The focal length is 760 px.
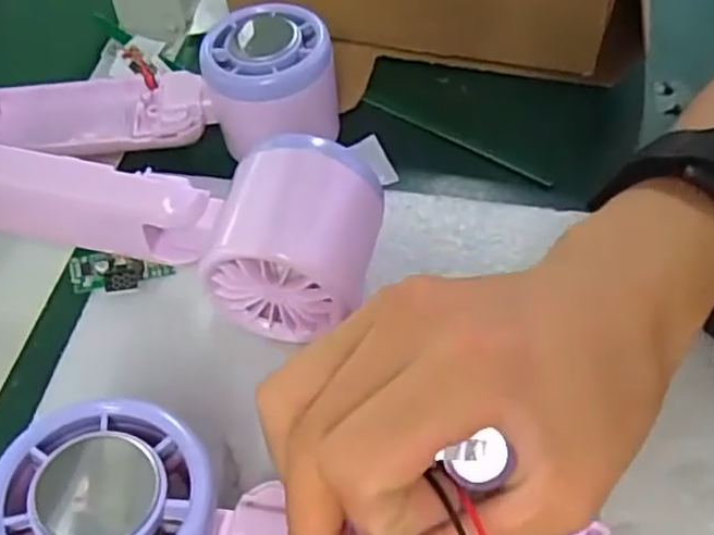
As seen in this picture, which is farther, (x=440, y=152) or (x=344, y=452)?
(x=440, y=152)

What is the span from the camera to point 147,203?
261 mm

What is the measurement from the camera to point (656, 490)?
244 mm

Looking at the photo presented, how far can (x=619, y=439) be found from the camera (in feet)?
0.642

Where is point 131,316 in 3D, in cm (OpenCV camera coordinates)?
(-8.7, 1.9, 29.0)

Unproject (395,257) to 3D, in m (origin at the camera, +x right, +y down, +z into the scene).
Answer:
(0.015, -0.004, 0.299)

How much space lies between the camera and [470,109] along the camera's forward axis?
382 mm

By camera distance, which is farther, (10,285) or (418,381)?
(10,285)

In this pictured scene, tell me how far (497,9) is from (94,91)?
0.649 ft

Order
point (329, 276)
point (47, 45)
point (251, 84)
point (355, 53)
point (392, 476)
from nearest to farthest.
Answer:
point (392, 476) < point (329, 276) < point (251, 84) < point (355, 53) < point (47, 45)

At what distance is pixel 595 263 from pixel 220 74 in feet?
0.567

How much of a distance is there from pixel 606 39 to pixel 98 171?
0.249 m

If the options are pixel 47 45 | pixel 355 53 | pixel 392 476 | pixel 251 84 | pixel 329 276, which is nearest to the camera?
pixel 392 476

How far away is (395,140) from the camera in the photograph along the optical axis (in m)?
0.362

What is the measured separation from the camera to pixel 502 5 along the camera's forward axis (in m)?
0.369

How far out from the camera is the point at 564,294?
8.31 inches

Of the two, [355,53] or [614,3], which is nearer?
[614,3]

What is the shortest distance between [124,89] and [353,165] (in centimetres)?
14.9

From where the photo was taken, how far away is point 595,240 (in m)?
0.242

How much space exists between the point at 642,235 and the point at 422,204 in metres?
0.099

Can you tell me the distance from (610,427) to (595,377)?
0.014 metres

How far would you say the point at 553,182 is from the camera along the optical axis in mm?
342

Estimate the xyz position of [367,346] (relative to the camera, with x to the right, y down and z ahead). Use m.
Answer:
(0.003, 0.020, 0.194)
